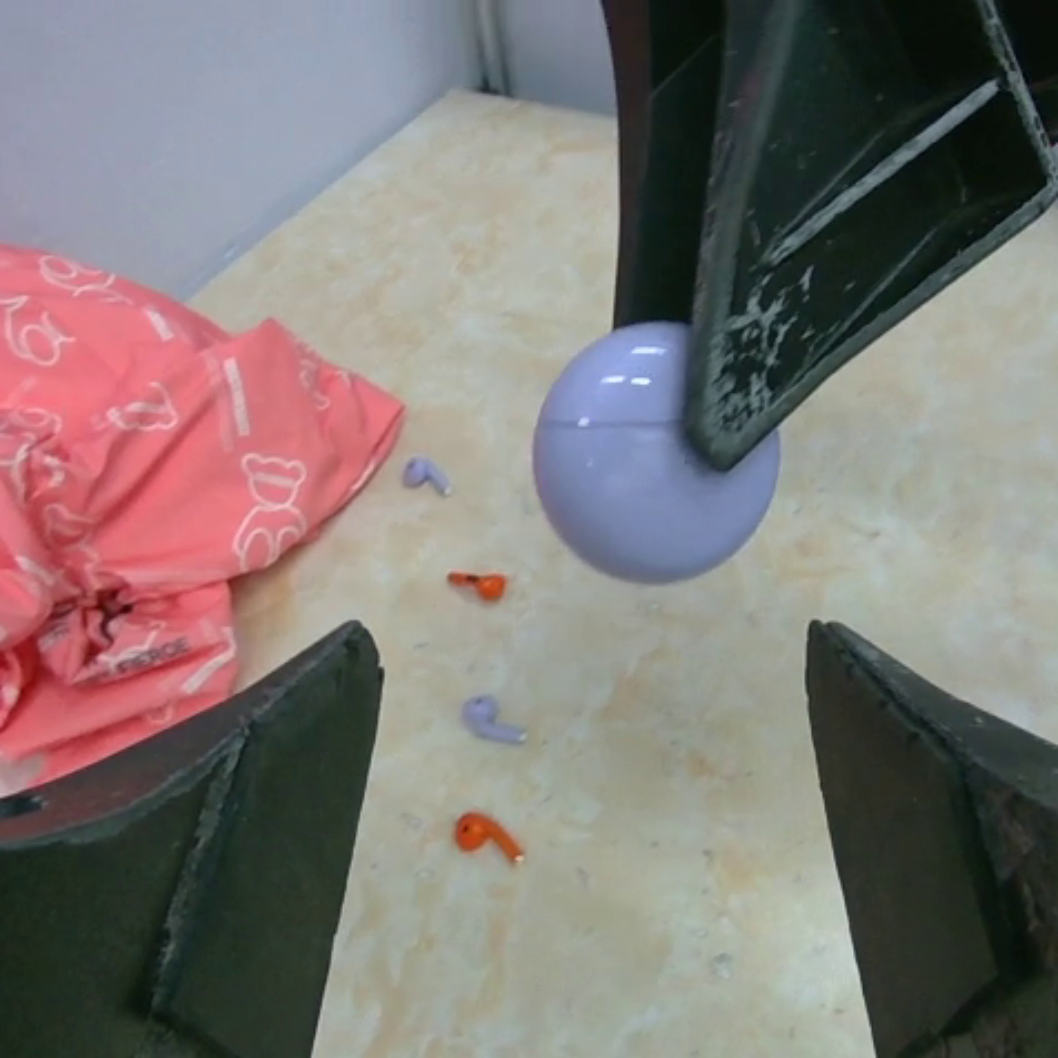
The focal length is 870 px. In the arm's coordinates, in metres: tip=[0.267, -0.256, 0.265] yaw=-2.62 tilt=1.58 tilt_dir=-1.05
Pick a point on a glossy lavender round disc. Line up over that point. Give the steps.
Glossy lavender round disc: pixel (630, 498)
Where the gripper would land: (674, 998)
Offset right in the image ≈ 0.008 m, after correcting for the viewing angle (in raw pixels, the point is left of the landing spot)
Offset up in the image ≈ 0.021 m
Image right, in the arm's axes = (cos(yaw), sin(yaw)) = (cos(-2.62), sin(-2.62)) = (-0.867, -0.498)
Image up, in the arm's axes = (-sin(yaw), cos(yaw)) = (0.498, -0.867)
Move = offset right · image right + offset up · image up = 0.008 · (-0.867, -0.498) + 0.021 · (0.498, -0.867) = (0.004, -0.022) m
Goal = tip + move = (0.267, -0.256) + (0.004, -0.022) = (0.271, -0.278) m
Length of the move = √(0.004² + (-0.022)²) = 0.022 m
Lined up before the move (within 0.02 m)? 0.022 ≥ 0.02, so no
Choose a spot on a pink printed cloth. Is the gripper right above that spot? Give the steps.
Pink printed cloth: pixel (116, 456)
Where the gripper would land: (674, 998)
Offset right in the image ≈ -0.260 m
Offset up in the image ≈ 0.227 m
Image right, in the arm's axes = (cos(yaw), sin(yaw)) = (cos(-2.62), sin(-2.62)) = (-0.867, -0.498)
Image up, in the arm's axes = (-sin(yaw), cos(yaw)) = (0.498, -0.867)
Move = offset right · image right + offset up · image up = -0.260 · (-0.867, -0.498) + 0.227 · (0.498, -0.867) = (0.338, -0.067) m
Goal = tip + move = (0.267, -0.256) + (0.338, -0.067) = (0.605, -0.323) m
Length of the move = √(0.338² + (-0.067)²) = 0.345 m
Lined up (within 0.02 m)? 0.345 ≥ 0.02, so no
